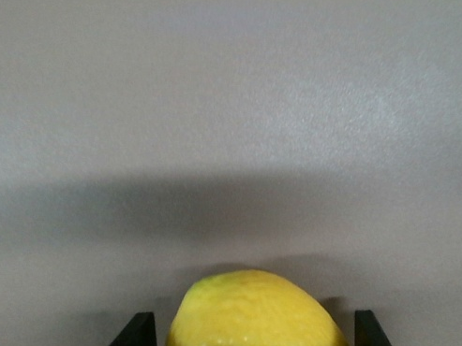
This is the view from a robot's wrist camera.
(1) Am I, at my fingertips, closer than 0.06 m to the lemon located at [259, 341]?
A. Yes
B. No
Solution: A. Yes
